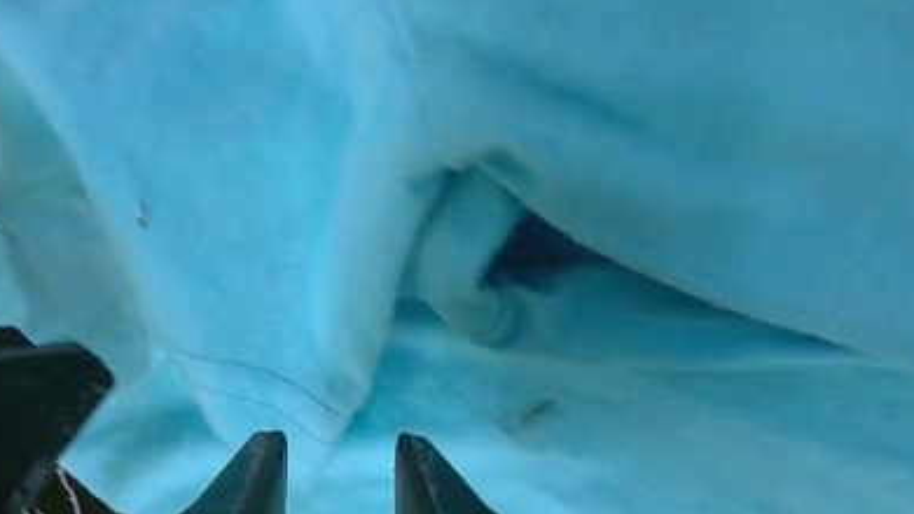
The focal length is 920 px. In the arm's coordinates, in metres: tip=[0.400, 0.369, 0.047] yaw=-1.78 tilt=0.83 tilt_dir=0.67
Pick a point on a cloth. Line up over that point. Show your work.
Cloth: at (601, 129)
Spot straight below the gripper: (438, 399)
Error right in the image ≈ 0.033 m
Error up in the image ≈ 0.054 m
Image right, in the arm's axes = (cos(yaw), sin(yaw)) = (cos(-1.78), sin(-1.78)) = (-0.208, -0.978)
Image up, in the arm's axes = (-sin(yaw), cos(yaw)) = (0.978, -0.208)
Move = error right × image right + error up × image up = 0.033 × (-0.208, -0.978) + 0.054 × (0.978, -0.208) = (0.046, -0.044) m
Goal = tip + move = (0.400, 0.369) + (0.046, -0.044) = (0.446, 0.325) m
Length of the move = √(0.046² + (-0.044)²) = 0.064 m
Lined up to begin with (within 0.02 m)? 0.064 ≥ 0.02, so no
